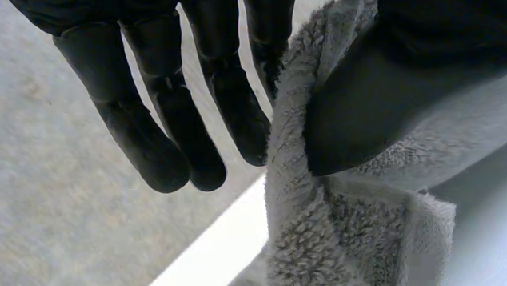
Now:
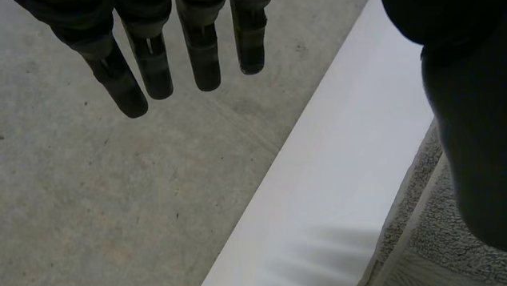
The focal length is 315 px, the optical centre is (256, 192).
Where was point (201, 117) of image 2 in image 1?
[211, 129]
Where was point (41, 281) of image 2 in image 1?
[48, 224]
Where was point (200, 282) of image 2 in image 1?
[172, 260]
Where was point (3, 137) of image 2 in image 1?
[52, 104]
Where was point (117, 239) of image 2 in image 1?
[116, 207]
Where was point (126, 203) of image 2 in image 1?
[131, 182]
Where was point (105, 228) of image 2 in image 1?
[109, 197]
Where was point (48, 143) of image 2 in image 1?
[84, 117]
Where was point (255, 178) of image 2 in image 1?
[240, 189]
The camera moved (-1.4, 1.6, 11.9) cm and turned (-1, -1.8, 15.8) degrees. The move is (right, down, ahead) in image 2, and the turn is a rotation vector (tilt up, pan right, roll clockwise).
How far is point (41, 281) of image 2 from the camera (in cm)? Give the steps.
Same point in image 1: (48, 224)
Lens distortion: small
Corrected for the turn = (48, 224) rotated by (1, 1.8, -15.8) degrees = (78, 271)
Parallax in x = 78 - 41 = 37 px
Pixels from centre = 78 - 256 = -178 px
Depth = (focal length × move right - pixels from centre × move ahead) / parallax = (315 × (-1.4) - (-178) × 11.9) / 37 = (-441 - (-2118.2)) / 37 = 1677.2 / 37 = 45.3 cm
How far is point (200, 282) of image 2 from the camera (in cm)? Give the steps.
Same point in image 1: (172, 260)
Lens distortion: small
Corrected for the turn = (172, 260) rotated by (1, 1.8, -15.8) degrees = (203, 273)
Parallax in y = 273 - 282 = -9 px, too small to triangulate
Estimated depth ≈ 55.0 cm
